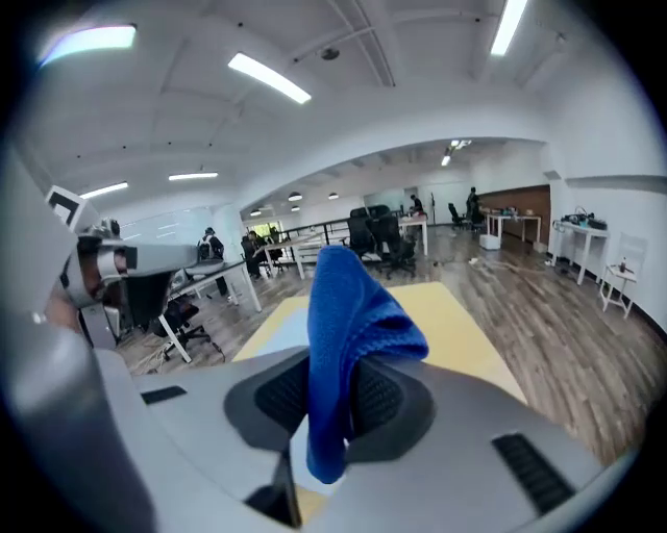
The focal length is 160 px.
Could you figure out which of pixel (430, 163) and pixel (235, 147) is farther away?
Answer:
Pixel (430, 163).
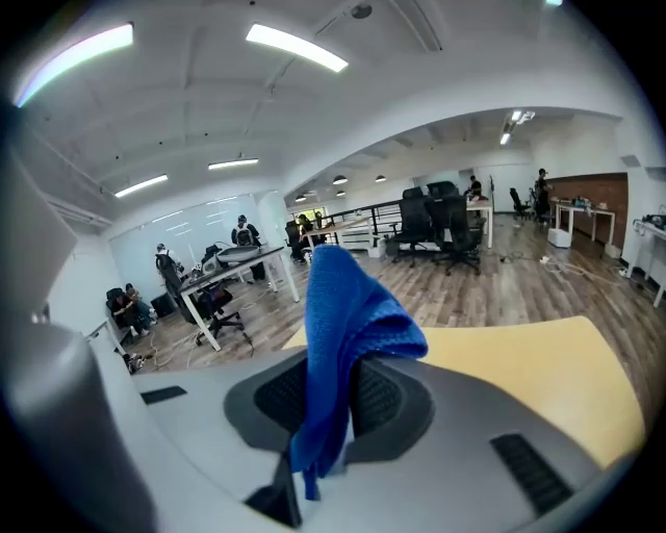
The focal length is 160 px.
Could you figure out which of pixel (206, 294) and pixel (235, 206) is farther away?
Answer:
Pixel (235, 206).
